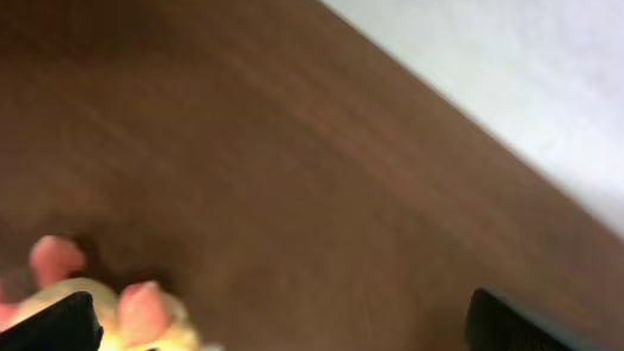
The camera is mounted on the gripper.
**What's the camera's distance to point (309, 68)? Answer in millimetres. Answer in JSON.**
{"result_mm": 419}

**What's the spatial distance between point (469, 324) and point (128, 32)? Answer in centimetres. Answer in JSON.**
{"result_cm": 38.2}

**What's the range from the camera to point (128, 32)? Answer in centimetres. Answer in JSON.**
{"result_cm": 36.1}

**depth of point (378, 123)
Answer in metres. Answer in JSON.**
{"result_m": 0.422}

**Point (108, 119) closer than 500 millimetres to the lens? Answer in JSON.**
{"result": true}

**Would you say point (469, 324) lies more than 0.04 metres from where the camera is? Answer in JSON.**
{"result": true}

